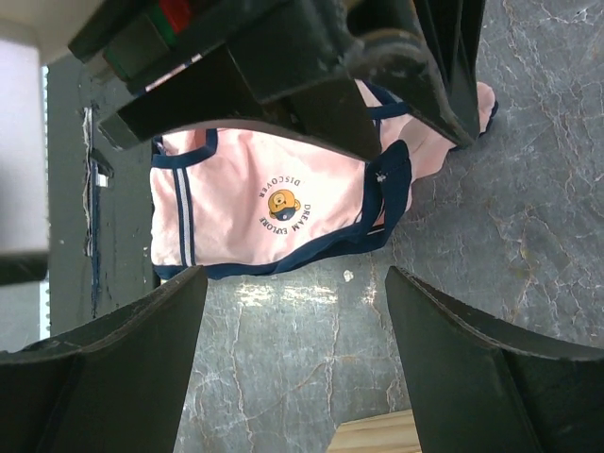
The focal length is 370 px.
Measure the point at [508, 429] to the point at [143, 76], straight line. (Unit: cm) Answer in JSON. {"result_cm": 10.3}
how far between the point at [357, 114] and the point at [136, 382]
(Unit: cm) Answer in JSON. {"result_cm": 13.7}
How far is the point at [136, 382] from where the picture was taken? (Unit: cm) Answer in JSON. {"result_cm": 8.7}
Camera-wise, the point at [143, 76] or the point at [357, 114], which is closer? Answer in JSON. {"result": "point at [143, 76]"}
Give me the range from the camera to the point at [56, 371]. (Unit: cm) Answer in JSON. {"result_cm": 5.9}
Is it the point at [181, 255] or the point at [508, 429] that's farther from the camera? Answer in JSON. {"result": "point at [181, 255]"}
